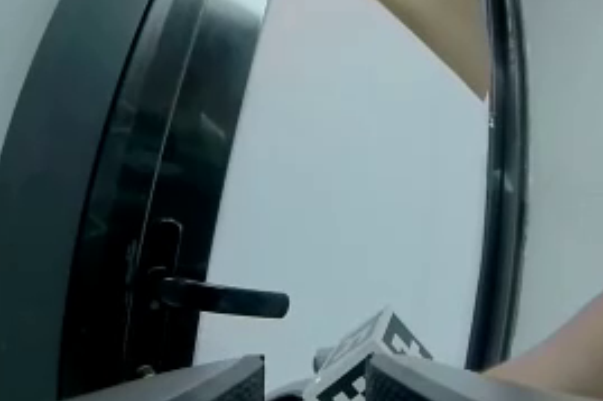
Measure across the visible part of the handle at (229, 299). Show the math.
Actual size ≈ 11.8 cm
Edges: (155, 290), (288, 307)
Apparent size = √((288 − 155)² + (307 − 290)²) = 134 px
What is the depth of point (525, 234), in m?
0.80
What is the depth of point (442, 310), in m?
0.63
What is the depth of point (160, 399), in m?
0.06
